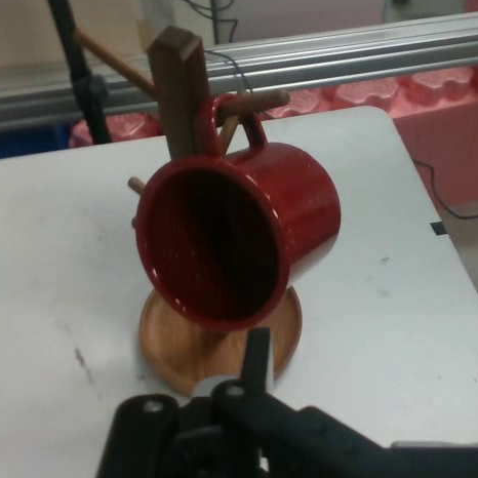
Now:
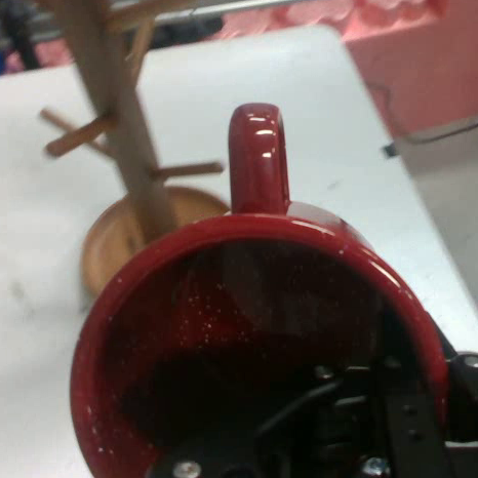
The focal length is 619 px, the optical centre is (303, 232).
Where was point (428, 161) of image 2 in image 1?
[467, 235]
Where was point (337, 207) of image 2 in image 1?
[388, 281]
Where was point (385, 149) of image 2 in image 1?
[434, 226]
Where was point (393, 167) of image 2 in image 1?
[442, 244]
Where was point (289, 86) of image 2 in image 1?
[343, 163]
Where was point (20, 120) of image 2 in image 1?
[91, 188]
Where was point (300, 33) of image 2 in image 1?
[353, 114]
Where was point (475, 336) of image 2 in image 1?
out of view
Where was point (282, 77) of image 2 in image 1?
[336, 154]
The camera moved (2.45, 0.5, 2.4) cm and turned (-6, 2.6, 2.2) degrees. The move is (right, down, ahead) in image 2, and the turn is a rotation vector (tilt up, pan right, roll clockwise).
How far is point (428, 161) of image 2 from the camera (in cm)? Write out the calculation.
Match in image 1: (467, 235)
Lens distortion: small
Without the rotation = (467, 235) rotated by (6, -2.6, -2.2) degrees = (437, 165)
Disparity in x = 437 - 428 = 9 px, too small to triangulate
Estimated depth ≈ 142.6 cm
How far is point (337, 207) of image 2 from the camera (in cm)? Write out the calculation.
Match in image 1: (388, 281)
Lens distortion: small
Without the rotation = (388, 281) rotated by (6, -2.6, -2.2) degrees = (360, 213)
Disparity in x = 360 - 337 = 23 px
Pixels from centre = 360 - 303 = 57 px
Depth = (focal length · move right - pixels from centre · move ahead) / disparity = (619 · 2.45 - 57 · 2.4) / 23 = (1516.55 - 136.8) / 23 = 1379.75 / 23 = 60.0 cm
